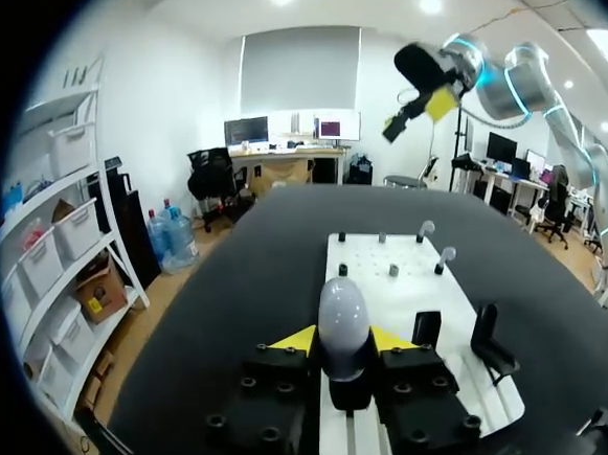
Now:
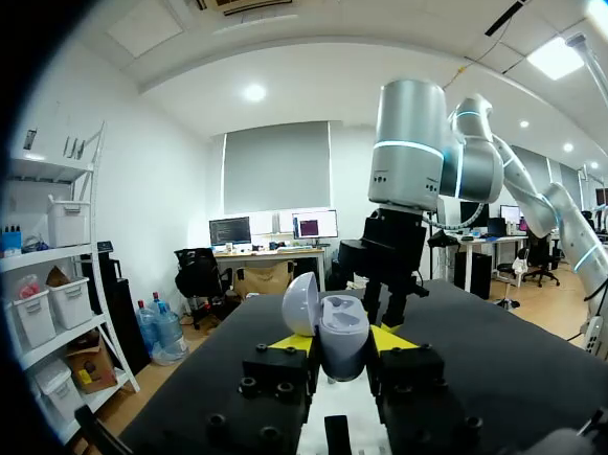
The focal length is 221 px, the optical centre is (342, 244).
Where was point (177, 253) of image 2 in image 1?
[190, 156]
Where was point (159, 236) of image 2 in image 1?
[170, 142]
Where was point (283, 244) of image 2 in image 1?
[301, 143]
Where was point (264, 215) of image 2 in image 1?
[283, 115]
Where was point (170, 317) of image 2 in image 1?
[181, 221]
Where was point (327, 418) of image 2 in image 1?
[418, 316]
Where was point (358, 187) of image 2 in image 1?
[386, 93]
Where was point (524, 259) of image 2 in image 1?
[543, 209]
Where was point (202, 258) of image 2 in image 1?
[216, 159]
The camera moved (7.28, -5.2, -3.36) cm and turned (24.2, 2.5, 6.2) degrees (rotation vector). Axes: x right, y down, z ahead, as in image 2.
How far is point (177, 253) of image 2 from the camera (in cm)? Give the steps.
Same point in image 1: (190, 156)
Lens distortion: too large to triangulate
Estimated depth ≈ 170.2 cm
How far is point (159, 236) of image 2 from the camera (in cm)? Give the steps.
Same point in image 1: (170, 142)
Lens distortion: too large to triangulate
Estimated depth ≈ 177.7 cm
